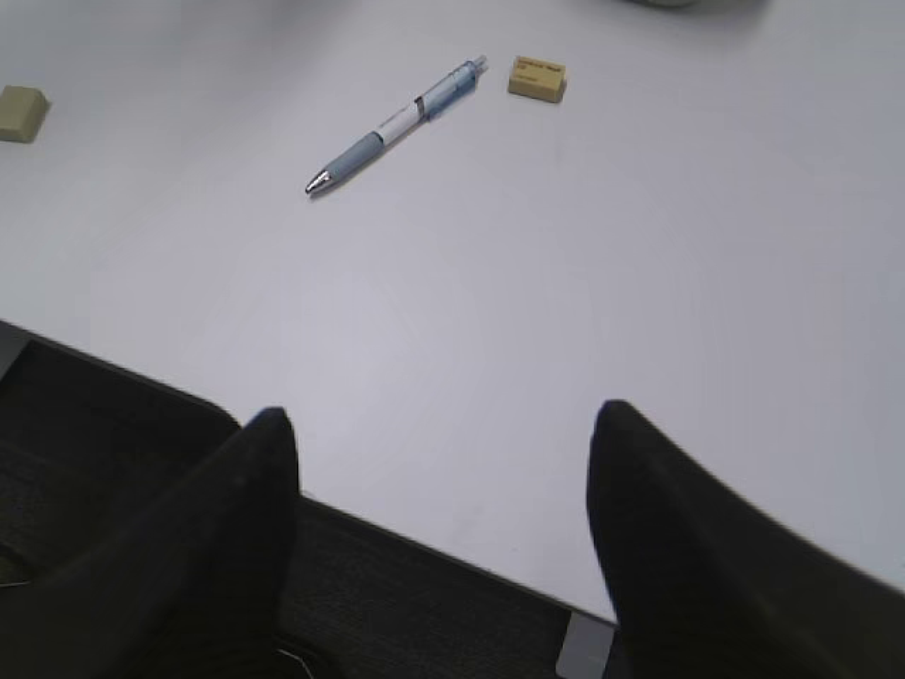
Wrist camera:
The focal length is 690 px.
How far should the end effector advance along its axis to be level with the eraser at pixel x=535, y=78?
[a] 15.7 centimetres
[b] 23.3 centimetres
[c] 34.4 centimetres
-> [c]
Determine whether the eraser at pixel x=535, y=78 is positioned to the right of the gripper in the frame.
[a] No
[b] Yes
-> [b]
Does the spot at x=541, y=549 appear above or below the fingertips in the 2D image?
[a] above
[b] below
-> [b]
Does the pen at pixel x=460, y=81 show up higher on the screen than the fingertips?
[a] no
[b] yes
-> [b]
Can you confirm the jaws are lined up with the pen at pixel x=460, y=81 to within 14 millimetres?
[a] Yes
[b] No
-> [b]
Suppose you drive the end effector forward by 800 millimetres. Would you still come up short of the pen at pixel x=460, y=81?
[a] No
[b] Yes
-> [a]
